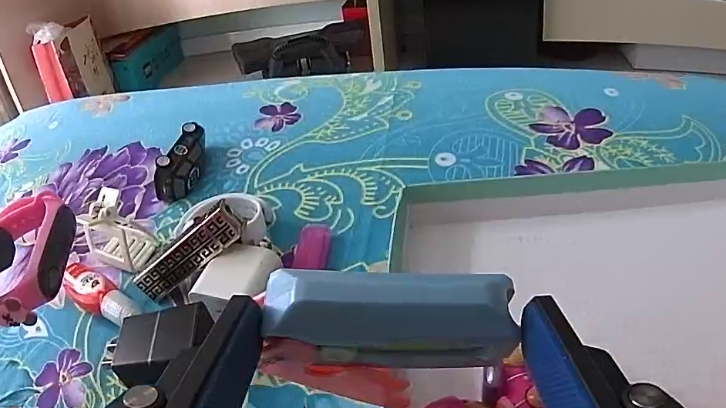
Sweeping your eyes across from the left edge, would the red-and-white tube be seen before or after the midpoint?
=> before
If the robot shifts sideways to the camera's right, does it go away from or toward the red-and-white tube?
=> away from
